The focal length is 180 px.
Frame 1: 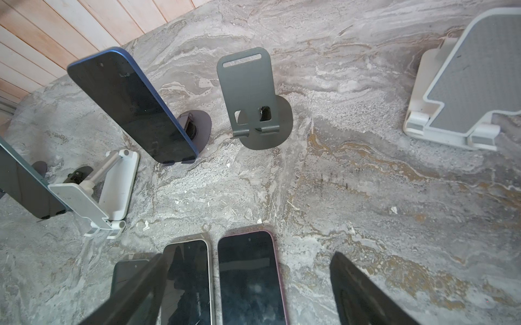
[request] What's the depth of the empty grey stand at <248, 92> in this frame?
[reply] Maybe 19.7 centimeters.
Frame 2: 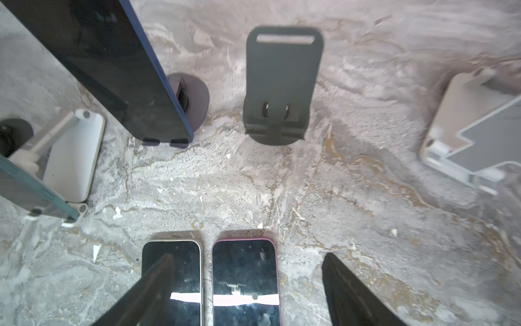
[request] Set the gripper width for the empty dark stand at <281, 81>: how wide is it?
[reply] Something like 5.8 centimeters.
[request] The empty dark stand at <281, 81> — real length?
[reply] around 11.8 centimeters
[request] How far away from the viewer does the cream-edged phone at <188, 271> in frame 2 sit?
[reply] Somewhere near 20.0 centimeters.
